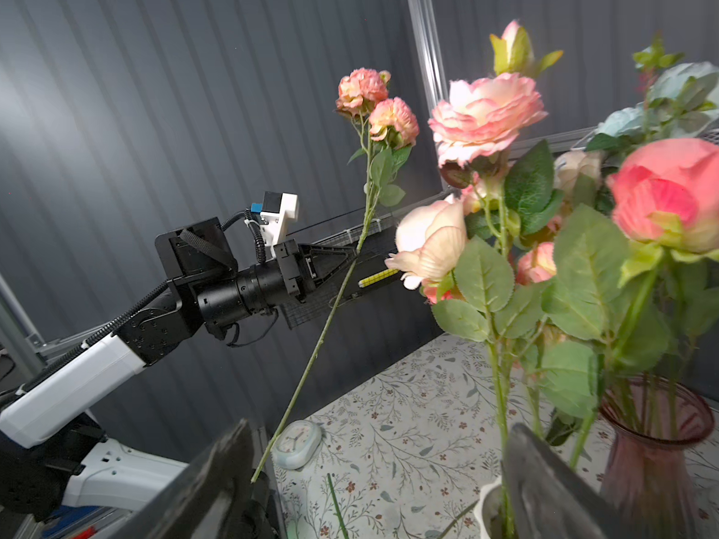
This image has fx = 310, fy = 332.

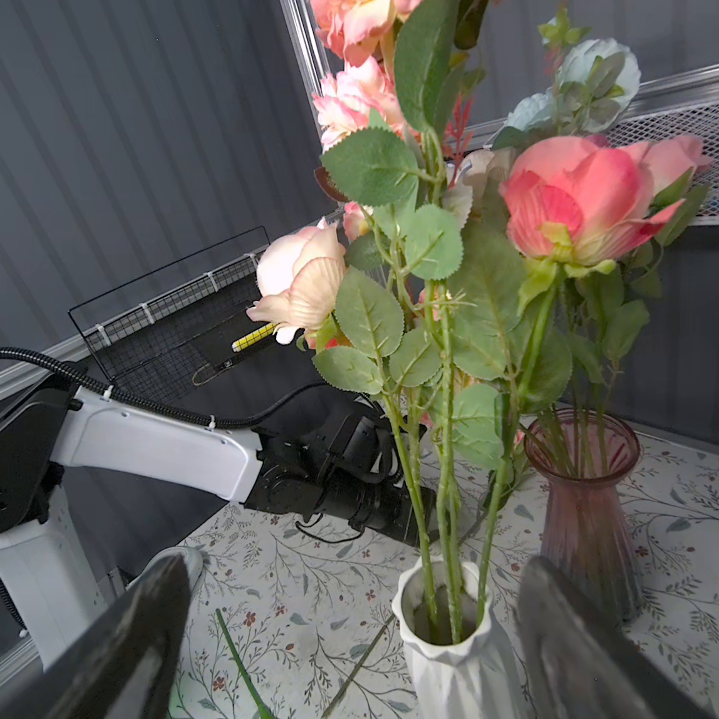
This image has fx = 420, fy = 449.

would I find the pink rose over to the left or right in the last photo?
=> right
